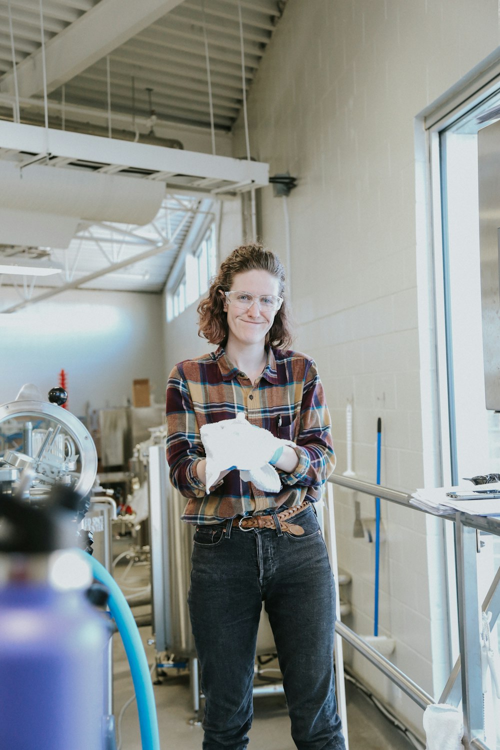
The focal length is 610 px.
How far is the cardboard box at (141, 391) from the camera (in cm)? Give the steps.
Edge pixels: (140, 378), (141, 407)
Physical size ≈ 40.7 cm
Apparent size = √((141 - 140)² + (407 - 378)²) = 29 px
Distance from the camera = focal length × physical size / apparent size = 610 × 40.7 / 29 = 856.1 cm
